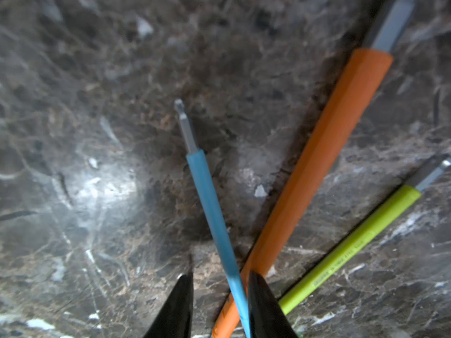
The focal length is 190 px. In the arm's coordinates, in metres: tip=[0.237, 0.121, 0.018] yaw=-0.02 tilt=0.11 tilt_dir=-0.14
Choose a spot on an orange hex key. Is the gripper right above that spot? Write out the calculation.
Orange hex key: at (370, 62)
Where the gripper would land: (217, 265)
Error right in the picture ≈ 0.045 m
Error up in the picture ≈ 0.091 m
Picture right, in the arm's axes = (cos(yaw), sin(yaw)) = (cos(-0.02), sin(-0.02)) = (1.000, -0.020)
Picture up, in the arm's axes = (-sin(yaw), cos(yaw)) = (0.020, 1.000)
Move = error right × picture right + error up × picture up = 0.045 × (1.000, -0.020) + 0.091 × (0.020, 1.000) = (0.047, 0.090) m
Goal = tip + move = (0.237, 0.121) + (0.047, 0.090) = (0.284, 0.211) m
Length of the move = √(0.047² + 0.090²) = 0.102 m
Lined up (within 0.02 m)? 0.102 ≥ 0.02, so no
